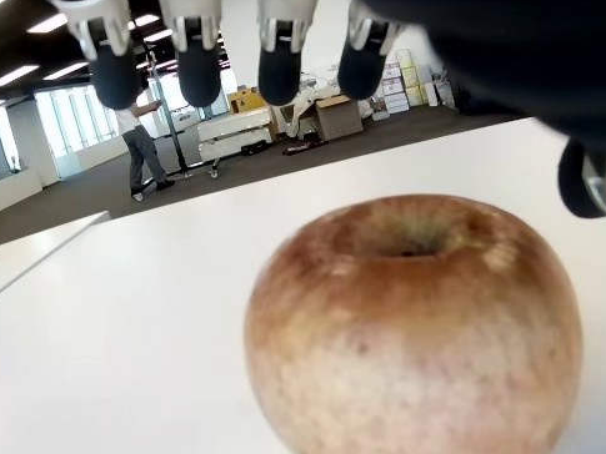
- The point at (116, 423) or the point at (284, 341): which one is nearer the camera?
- The point at (284, 341).
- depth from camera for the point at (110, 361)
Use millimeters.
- Approximately 244 millimeters.
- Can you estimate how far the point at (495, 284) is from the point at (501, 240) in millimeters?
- Approximately 15 millimeters.
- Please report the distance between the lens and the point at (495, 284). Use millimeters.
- Approximately 89 millimeters.
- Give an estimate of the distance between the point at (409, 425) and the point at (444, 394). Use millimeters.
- Approximately 8 millimeters.
